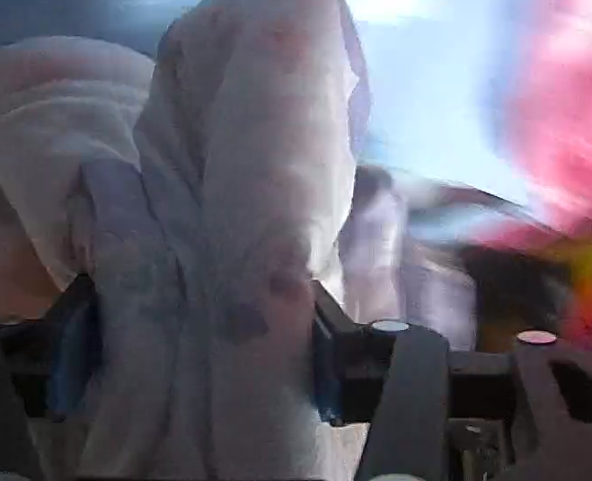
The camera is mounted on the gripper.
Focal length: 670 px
Camera distance of pixel x=173, y=280?
Answer: ~131 mm
Tell which is farther away: pixel x=485, y=368 or pixel x=554, y=16.
Answer: pixel x=554, y=16
depth of pixel x=395, y=389
Answer: ~88 mm
Camera-wise, pixel x=427, y=100 or pixel x=312, y=93, which is closer?
Answer: pixel x=312, y=93
Depth of pixel x=119, y=378 from the viewer?
Answer: ~123 mm
Distance from pixel x=312, y=93 to pixel x=395, y=389?
Answer: ~69 mm
Q: distance between pixel x=173, y=280 and pixel x=427, y=100?
Answer: ~308 mm
